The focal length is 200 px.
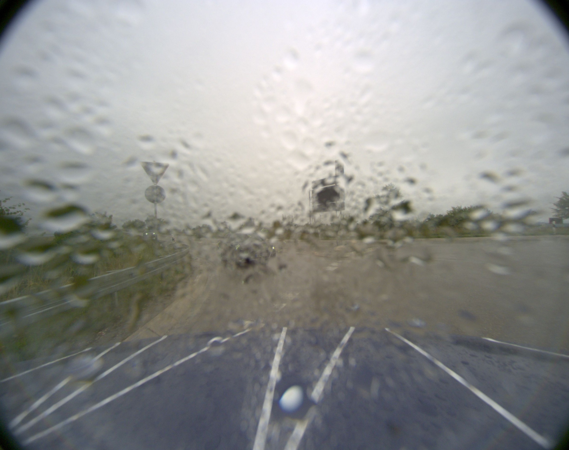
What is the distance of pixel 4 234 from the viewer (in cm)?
537

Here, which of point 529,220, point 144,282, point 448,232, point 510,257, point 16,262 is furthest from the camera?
point 529,220

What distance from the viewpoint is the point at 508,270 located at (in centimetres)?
601

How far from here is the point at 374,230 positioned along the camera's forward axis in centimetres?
2697

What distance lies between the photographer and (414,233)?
21454 millimetres

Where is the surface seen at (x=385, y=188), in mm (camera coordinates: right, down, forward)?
(12186, -4728, 24371)

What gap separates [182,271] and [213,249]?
34.9 feet

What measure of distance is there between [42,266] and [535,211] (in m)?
40.3

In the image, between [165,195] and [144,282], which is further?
[165,195]

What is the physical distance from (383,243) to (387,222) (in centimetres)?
1262

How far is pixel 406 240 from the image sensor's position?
16936mm

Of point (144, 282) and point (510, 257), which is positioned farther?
point (510, 257)

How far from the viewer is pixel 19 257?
545 centimetres

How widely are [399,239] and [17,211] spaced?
70.3 feet

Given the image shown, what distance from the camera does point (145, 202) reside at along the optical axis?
644 centimetres

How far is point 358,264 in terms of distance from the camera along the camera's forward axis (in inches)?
322

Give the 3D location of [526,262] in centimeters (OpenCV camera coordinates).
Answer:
(827, 121, 685)

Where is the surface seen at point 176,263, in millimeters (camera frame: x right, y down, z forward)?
(-3156, 1042, 5766)

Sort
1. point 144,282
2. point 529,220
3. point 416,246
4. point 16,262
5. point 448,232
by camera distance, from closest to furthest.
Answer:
1. point 144,282
2. point 16,262
3. point 416,246
4. point 448,232
5. point 529,220

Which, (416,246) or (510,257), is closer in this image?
(510,257)

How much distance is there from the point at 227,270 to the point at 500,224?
106 feet

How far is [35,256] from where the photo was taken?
6031 mm

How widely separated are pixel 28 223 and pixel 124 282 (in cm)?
588
